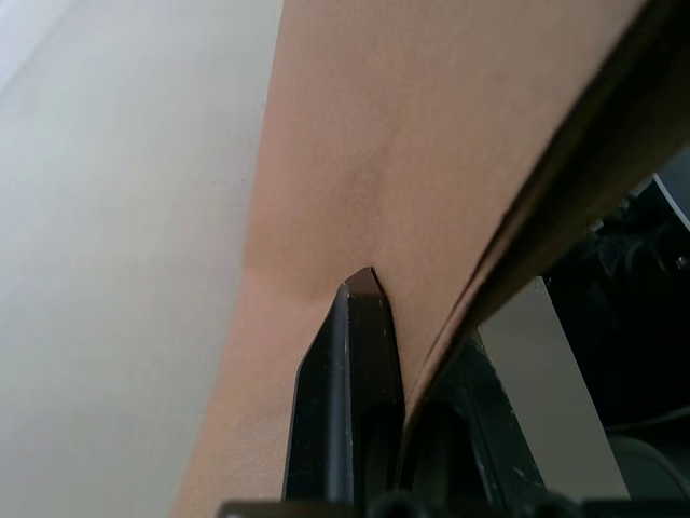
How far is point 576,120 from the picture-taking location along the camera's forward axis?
0.061m

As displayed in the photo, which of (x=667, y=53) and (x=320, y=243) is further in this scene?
(x=320, y=243)

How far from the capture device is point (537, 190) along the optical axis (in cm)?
6.7

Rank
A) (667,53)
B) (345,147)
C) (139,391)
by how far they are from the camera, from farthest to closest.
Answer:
(139,391)
(345,147)
(667,53)

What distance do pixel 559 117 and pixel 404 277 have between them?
3.5 cm

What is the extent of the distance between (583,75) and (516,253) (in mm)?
28

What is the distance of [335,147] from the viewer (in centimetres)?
11.5

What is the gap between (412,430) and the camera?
0.204 ft

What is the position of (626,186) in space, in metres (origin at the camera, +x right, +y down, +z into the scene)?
(0.047, -0.013, 0.069)

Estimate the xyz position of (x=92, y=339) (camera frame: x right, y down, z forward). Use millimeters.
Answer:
(-106, 32, 179)

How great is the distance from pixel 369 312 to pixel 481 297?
0.063ft

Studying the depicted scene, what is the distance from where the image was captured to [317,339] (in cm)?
7.3

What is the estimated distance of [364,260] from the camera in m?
0.096

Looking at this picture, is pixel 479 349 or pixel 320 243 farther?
pixel 320 243

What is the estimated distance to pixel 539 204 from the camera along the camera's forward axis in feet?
0.221

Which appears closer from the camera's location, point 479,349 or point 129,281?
point 479,349

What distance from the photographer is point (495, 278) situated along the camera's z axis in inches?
2.84

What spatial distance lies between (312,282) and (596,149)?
3.03 inches

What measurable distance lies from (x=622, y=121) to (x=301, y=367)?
2.41 inches

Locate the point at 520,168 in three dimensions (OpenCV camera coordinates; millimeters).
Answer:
(29, -15, 68)

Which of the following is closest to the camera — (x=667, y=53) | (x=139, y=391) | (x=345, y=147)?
(x=667, y=53)

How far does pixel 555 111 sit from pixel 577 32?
0.43 inches

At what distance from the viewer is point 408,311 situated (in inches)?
2.83
